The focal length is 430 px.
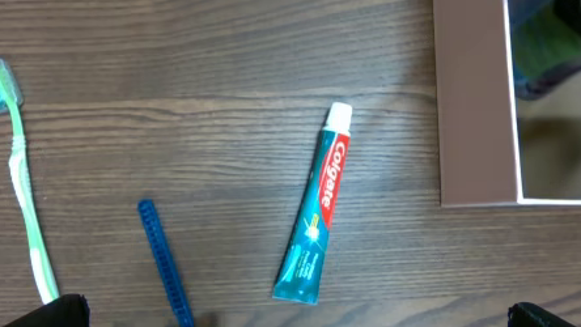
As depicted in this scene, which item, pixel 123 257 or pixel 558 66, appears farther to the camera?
pixel 123 257

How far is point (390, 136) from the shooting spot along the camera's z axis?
0.33 m

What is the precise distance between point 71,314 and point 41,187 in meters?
0.26

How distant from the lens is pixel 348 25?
13.29 inches

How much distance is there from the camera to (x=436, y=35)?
1.100ft

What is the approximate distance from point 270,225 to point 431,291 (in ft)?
0.42

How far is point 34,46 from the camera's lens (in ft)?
1.07

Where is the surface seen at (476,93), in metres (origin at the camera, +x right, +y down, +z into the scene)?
(0.118, -0.044, 0.266)

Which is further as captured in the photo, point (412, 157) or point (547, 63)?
point (412, 157)

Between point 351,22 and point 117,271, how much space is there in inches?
10.18

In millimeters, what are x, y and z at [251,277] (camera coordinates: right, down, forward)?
(-28, 83, 310)

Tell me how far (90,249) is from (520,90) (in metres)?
0.34

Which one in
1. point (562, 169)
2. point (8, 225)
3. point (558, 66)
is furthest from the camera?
point (562, 169)

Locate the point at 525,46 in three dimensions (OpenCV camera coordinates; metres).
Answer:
(0.160, -0.080, 0.285)

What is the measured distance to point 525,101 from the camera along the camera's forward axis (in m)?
0.33

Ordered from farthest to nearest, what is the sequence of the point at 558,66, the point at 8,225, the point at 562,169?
the point at 562,169, the point at 8,225, the point at 558,66

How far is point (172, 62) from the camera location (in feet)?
1.08

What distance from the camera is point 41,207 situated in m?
0.31

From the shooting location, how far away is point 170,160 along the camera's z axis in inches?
12.53

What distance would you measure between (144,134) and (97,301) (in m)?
0.12

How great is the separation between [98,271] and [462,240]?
0.884 ft

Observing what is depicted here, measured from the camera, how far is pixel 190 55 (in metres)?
0.33
